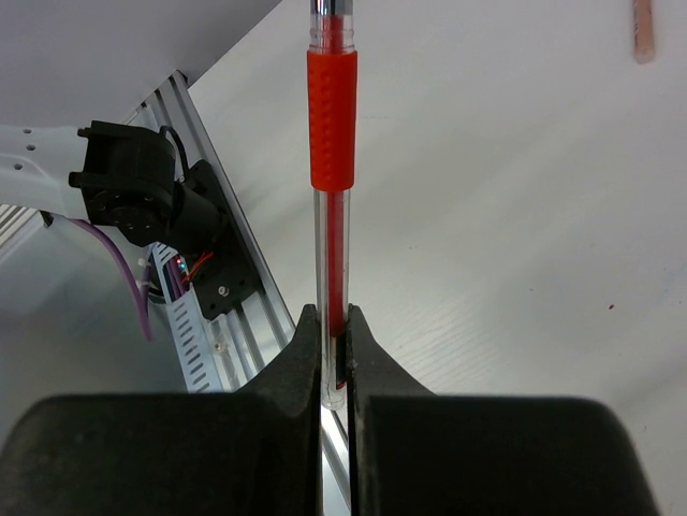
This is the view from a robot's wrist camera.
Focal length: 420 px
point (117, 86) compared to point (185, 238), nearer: point (185, 238)
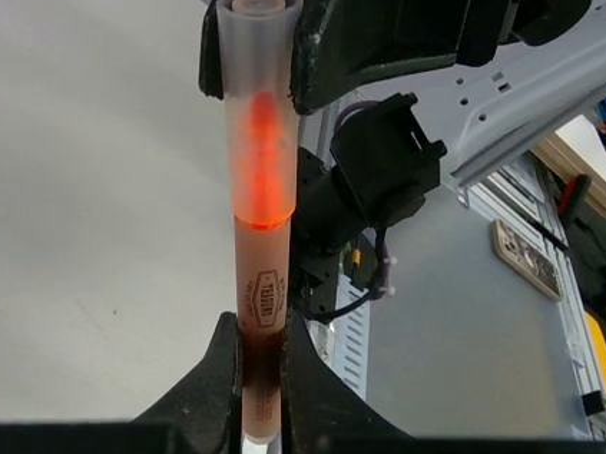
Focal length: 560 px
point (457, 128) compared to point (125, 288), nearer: point (125, 288)
